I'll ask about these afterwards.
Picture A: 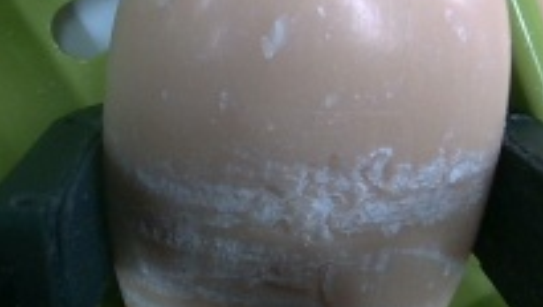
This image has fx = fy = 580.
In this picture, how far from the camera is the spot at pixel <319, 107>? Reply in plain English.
The spot at pixel <319, 107> appears at a camera distance of 7.2 centimetres.
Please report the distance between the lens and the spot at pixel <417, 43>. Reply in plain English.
The spot at pixel <417, 43> has a depth from the camera of 7.1 centimetres.
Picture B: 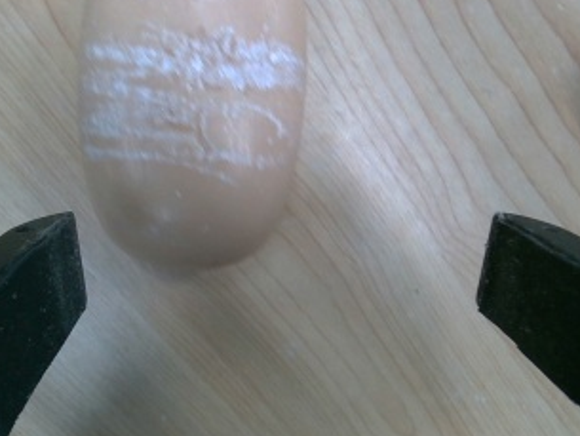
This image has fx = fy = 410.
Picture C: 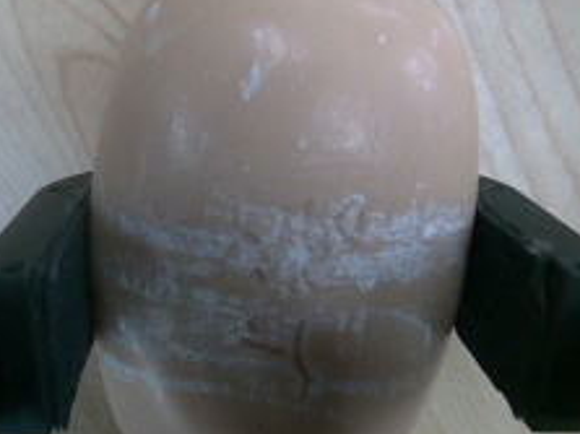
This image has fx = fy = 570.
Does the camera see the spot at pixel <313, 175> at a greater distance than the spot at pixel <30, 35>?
no
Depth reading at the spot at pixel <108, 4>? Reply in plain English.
Measured from the camera, the spot at pixel <108, 4> is 10.1 centimetres away.
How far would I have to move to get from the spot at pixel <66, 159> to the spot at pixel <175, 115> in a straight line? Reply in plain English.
The straight-line distance between the spot at pixel <66, 159> and the spot at pixel <175, 115> is 5.1 centimetres.
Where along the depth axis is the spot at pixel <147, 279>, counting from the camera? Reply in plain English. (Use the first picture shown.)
The depth of the spot at pixel <147, 279> is 8.5 centimetres.
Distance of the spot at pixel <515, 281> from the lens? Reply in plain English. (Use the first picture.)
The distance from the camera to the spot at pixel <515, 281> is 8.4 centimetres.
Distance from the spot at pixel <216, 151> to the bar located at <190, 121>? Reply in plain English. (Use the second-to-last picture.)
The bar located at <190, 121> and the spot at pixel <216, 151> are 0.9 centimetres apart.
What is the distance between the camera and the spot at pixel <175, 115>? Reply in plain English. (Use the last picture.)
In camera coordinates, the spot at pixel <175, 115> has a depth of 6.8 centimetres.
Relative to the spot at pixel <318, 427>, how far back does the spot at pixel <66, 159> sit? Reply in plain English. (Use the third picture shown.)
Depth-wise, the spot at pixel <66, 159> exceeds the spot at pixel <318, 427> by 2.9 centimetres.
